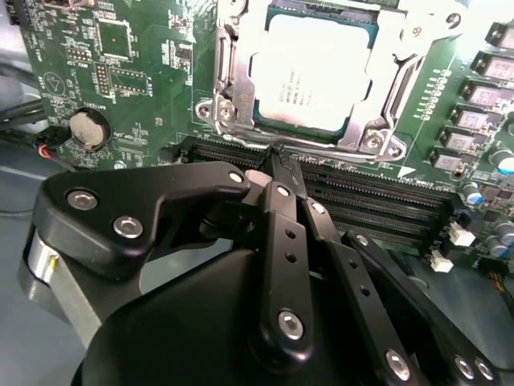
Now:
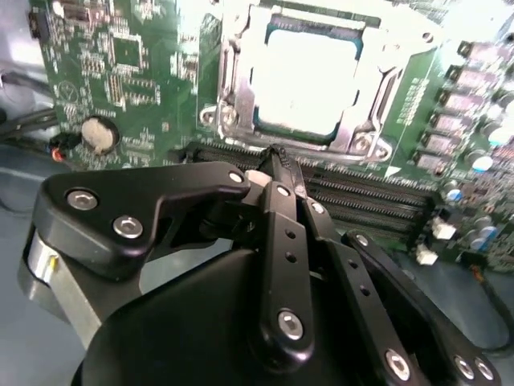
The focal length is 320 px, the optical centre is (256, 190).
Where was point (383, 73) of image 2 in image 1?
[400, 62]
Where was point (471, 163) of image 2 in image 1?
[496, 164]
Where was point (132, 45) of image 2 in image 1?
[120, 31]
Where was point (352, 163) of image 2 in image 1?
[363, 162]
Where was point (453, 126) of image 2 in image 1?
[478, 123]
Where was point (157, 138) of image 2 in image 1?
[151, 134]
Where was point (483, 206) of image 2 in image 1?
[506, 210]
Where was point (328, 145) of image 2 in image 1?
[336, 143]
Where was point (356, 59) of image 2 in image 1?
[369, 47]
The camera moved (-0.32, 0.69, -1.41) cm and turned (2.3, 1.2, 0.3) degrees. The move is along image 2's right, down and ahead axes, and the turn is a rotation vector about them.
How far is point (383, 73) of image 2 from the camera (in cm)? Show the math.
Match in image 1: (400, 62)
Lens distortion: small
With the camera's turn undone = (400, 62) rotated by (-2.3, -1.2, -0.3) degrees = (389, 77)
Parallax in x = 389 − 383 = 6 px, too small to triangulate
Depth ≈ 14.2 cm
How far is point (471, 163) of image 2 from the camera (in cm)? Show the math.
Match in image 1: (496, 164)
Lens distortion: small
With the camera's turn undone = (496, 164) rotated by (-2.3, -1.2, -0.3) degrees = (485, 176)
Parallax in x = 485 − 471 = 14 px
Pixels from centre = 485 − 256 = 229 px
Depth = (focal length × move right − pixels from centre × move ahead) / parallax = (320 × (-0.32) − 229 × (-1.41)) / 14 = (-102.4 − (-322.89)) / 14 = 220.49 / 14 = 15.7 cm
